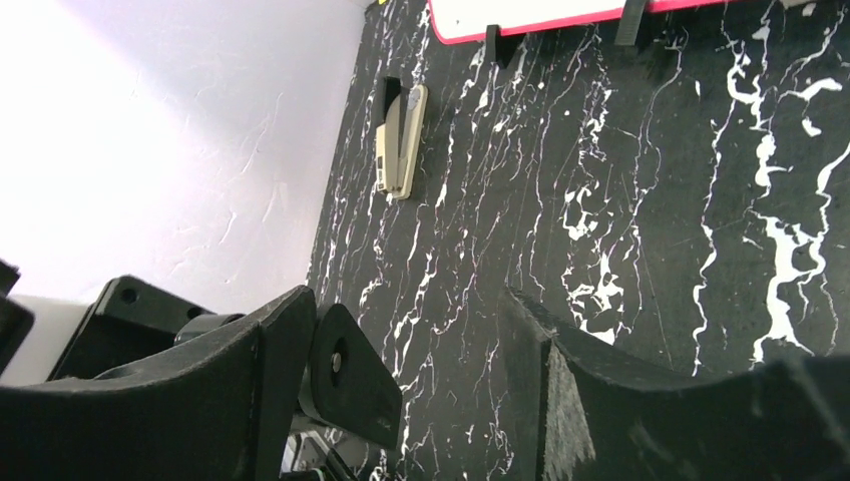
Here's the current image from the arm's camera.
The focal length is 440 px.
I'm curious how wide the stapler located at 402,100 is. -> 0.054m.
What length does the stapler located at 402,100 have? -> 0.138m.
